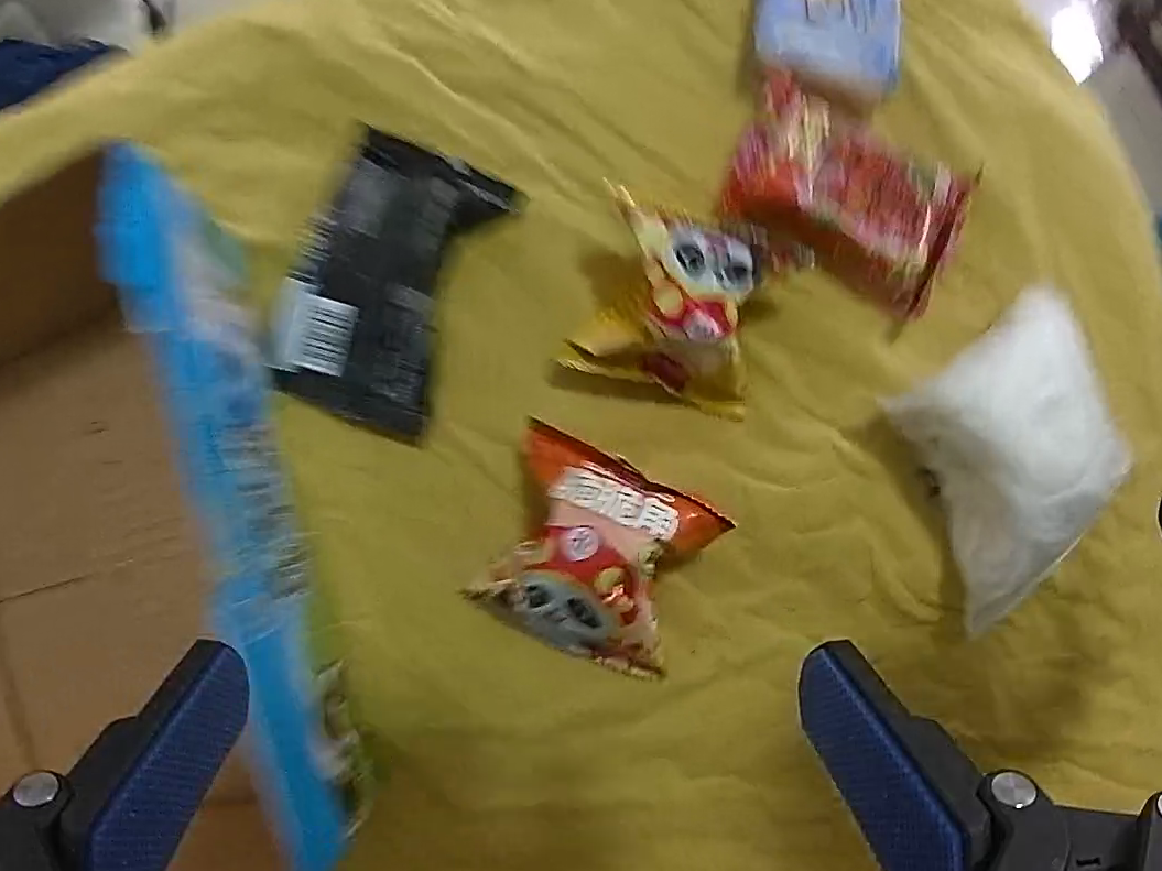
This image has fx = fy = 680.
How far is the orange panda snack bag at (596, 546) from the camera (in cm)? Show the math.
Real size ≈ 7.2 cm
Edges: (550, 643), (634, 468)
Apparent size = √((634 - 550)² + (643 - 468)²) = 194 px
Depth = focal length × real size / apparent size = 680 × 7.2 / 194 = 25.2 cm
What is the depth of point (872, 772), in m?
0.078
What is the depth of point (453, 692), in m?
0.242
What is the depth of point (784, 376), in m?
0.247
